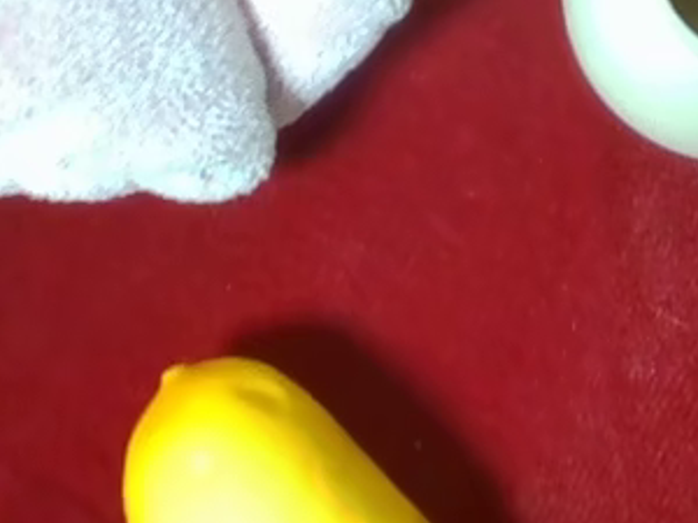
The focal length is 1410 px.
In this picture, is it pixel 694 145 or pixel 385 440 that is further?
pixel 385 440

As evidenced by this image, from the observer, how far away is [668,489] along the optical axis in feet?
1.219

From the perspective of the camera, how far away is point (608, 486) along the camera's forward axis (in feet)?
1.225

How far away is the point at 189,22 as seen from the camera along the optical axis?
0.321 meters

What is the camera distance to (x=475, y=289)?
0.378 metres

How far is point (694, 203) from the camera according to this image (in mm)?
372

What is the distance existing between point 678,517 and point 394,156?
0.123 m

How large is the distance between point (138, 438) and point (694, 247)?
0.153m

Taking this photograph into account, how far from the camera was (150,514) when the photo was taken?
0.337 metres

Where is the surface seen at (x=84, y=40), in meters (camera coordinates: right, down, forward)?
(-0.057, -0.048, 0.316)

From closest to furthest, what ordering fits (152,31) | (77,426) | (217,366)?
(152,31), (217,366), (77,426)

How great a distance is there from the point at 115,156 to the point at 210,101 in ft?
0.084

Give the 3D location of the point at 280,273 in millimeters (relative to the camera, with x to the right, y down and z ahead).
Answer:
(-18, 3, 383)

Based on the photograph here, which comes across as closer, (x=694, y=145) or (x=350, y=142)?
(x=694, y=145)

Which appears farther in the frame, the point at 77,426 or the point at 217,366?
the point at 77,426

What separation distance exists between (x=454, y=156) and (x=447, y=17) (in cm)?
3.7

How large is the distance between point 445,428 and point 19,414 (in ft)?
0.375

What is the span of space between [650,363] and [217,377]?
11.6cm

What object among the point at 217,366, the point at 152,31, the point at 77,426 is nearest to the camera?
the point at 152,31

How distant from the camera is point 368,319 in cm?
38.0

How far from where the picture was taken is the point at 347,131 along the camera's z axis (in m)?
0.381

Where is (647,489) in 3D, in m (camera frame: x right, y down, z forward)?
(0.080, 0.061, 0.372)

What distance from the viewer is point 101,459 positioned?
38.7 cm
